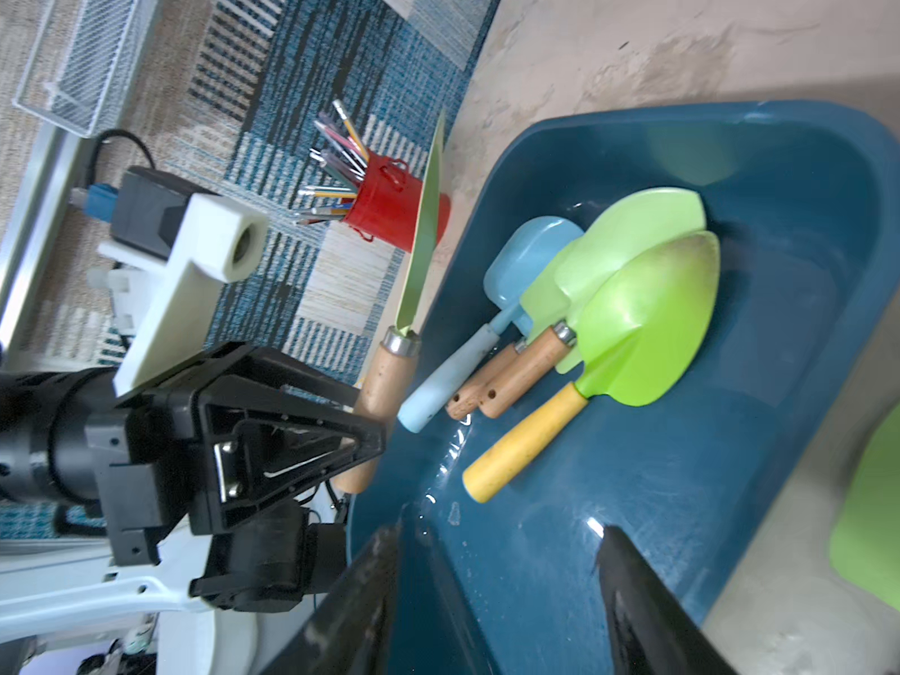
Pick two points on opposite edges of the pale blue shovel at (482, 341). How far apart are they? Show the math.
Physical size ≈ 17.4 cm
Edges: (440, 409), (560, 218)
Apparent size = √((560 - 440)² + (409 - 218)²) = 226 px
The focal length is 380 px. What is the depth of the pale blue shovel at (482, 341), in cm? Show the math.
Distance from the camera = focal length × physical size / apparent size = 380 × 17.4 / 226 = 29.3 cm
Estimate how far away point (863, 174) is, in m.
0.118
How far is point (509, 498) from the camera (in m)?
0.290
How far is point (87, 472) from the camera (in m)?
0.165
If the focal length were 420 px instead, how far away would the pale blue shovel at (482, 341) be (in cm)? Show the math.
Distance from the camera = focal length × physical size / apparent size = 420 × 17.4 / 226 = 32.3 cm
